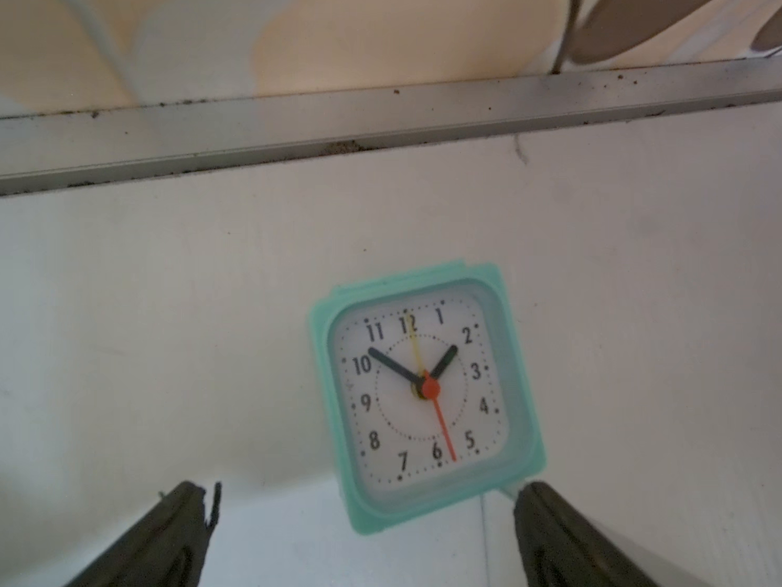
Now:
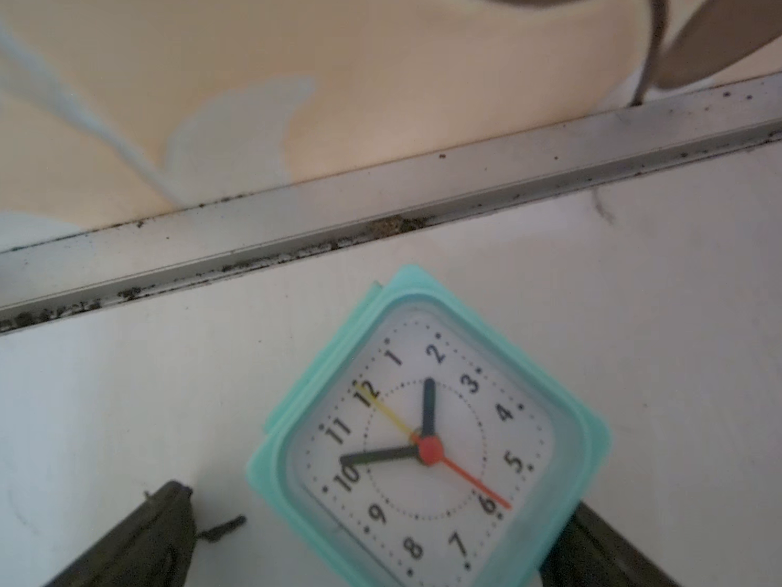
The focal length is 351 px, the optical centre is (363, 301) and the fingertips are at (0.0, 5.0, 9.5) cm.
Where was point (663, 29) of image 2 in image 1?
[578, 8]
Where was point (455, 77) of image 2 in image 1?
[415, 17]
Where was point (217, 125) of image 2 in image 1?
[193, 20]
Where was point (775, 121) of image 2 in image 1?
[650, 105]
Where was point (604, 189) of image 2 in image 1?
[524, 136]
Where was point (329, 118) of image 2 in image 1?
[300, 35]
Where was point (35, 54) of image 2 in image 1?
out of view
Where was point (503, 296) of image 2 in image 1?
[438, 215]
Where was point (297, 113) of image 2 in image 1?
[271, 24]
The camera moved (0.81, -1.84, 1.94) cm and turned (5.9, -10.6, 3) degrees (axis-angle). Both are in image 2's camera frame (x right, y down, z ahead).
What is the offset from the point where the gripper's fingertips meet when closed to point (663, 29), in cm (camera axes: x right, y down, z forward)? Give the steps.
Same point in image 1: (578, 8)
Lens distortion: small, but non-square pixels can throw off triangulation
Estimated depth ~ 11.7 cm
Right of the camera ~ 10.0 cm
Down from the camera ~ -8.5 cm
From the fingertips = (right, down, depth) - fingertips = (10.0, -8.5, 11.7) - (0.0, 5.0, 9.5) = (10.0, -13.5, 2.2) cm
Between the fingers? no
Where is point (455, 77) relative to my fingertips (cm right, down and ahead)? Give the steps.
Same point in image 1: (415, 17)
Lens distortion: small, but non-square pixels can throw off triangulation
Estimated depth ~ 11.2 cm
Right of the camera ~ 2.9 cm
Down from the camera ~ -6.7 cm
From the fingertips = (right, down, depth) - fingertips = (2.9, -6.7, 11.2) - (0.0, 5.0, 9.5) = (2.9, -11.7, 1.7) cm
Between the fingers? no
